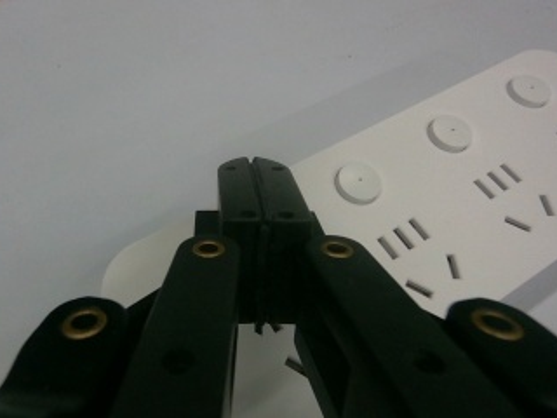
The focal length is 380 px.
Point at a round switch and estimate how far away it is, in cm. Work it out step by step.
Position in the image: (355, 178)
Edge pixels: (336, 183), (380, 183)
Size in the image = 380 - 336 = 44 px
True size ≈ 1.5 cm
Depth = focal length · true size / size in the image = 380 · 1.5 / 44 = 13.0 cm
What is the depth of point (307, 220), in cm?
8.3
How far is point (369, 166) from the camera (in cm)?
12.9
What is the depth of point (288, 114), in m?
0.177
